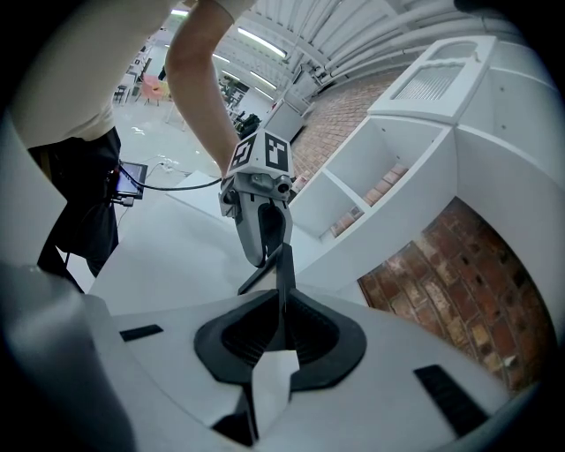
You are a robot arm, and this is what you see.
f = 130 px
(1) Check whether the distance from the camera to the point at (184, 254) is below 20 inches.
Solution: yes
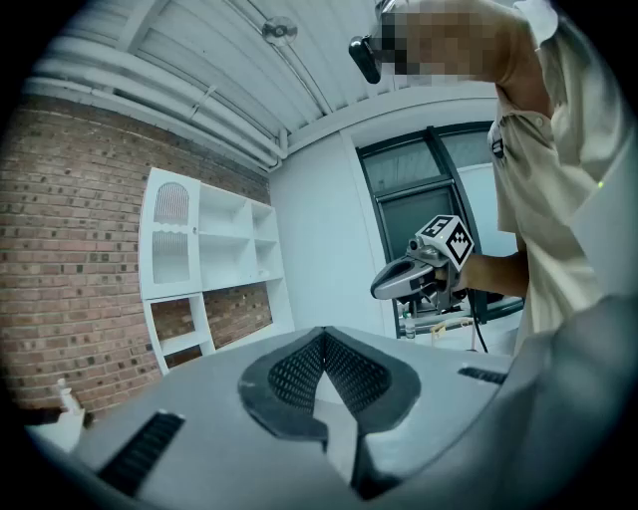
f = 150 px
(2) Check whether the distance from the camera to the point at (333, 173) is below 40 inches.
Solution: no
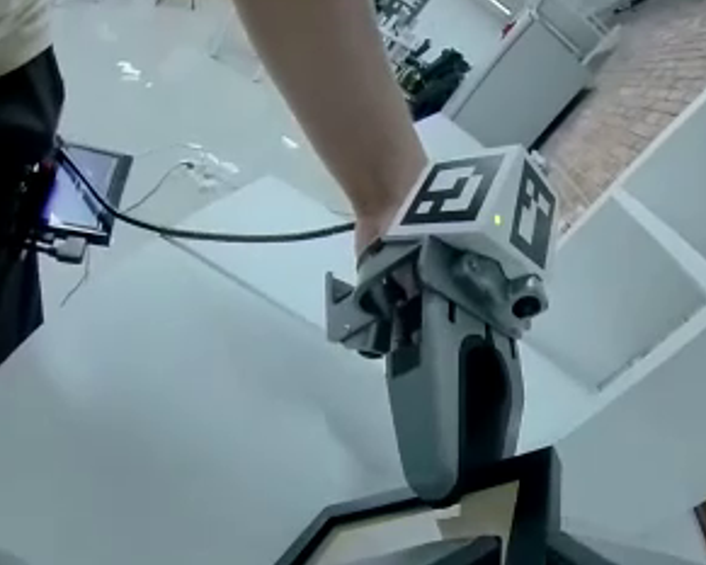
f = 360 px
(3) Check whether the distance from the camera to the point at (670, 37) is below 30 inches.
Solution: no
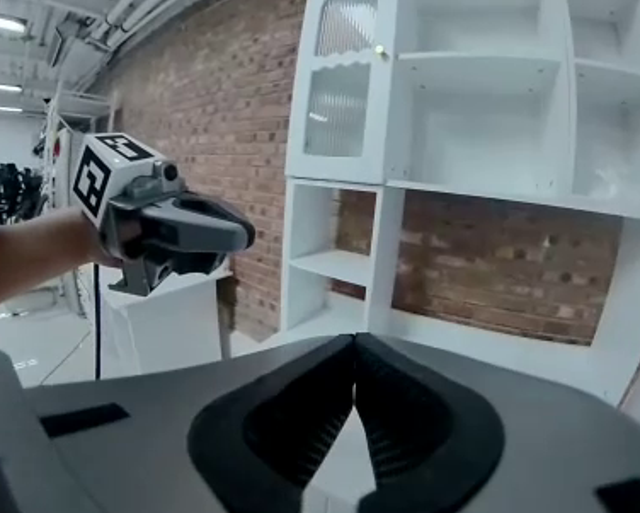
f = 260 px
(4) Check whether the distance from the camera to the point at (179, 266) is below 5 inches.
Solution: no
